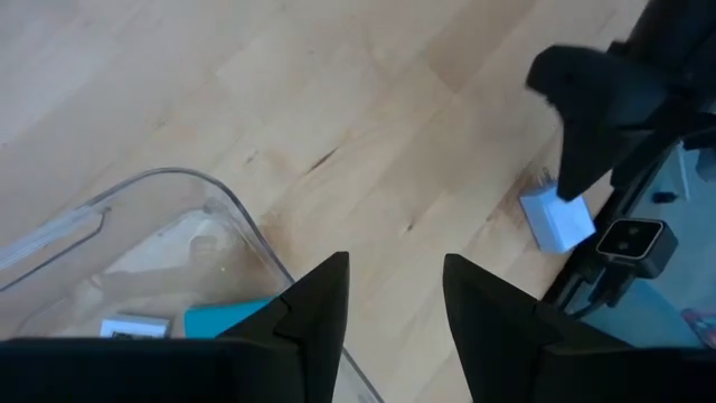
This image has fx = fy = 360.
1. How far into the scene is the pale-blue charger block at x=557, y=217, counting from the camera?
[A] 17.9in
[B] 8.1in
[C] 26.6in
[D] 12.1in
[D]
2. Confirm or deny: the pale-blue charger block at x=557, y=217 is wider than 0.9in.
[A] No
[B] Yes
[B]
